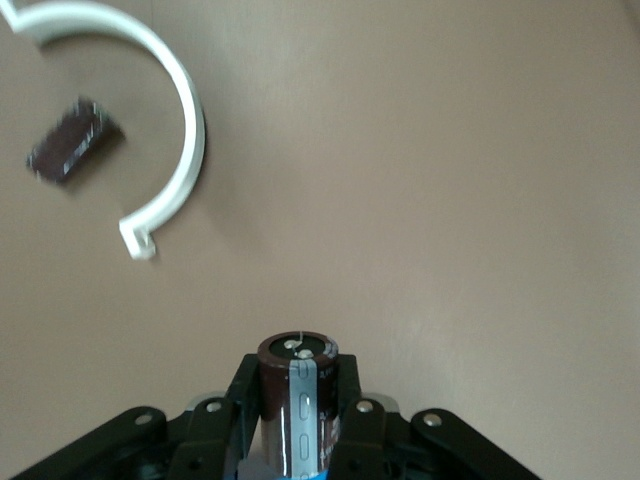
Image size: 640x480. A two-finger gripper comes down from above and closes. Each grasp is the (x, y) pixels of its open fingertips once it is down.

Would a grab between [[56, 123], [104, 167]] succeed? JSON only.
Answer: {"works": true}

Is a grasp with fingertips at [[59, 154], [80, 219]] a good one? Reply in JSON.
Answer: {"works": false, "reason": "finger_hits_object"}

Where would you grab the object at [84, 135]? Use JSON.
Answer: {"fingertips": [[75, 93], [93, 191]]}

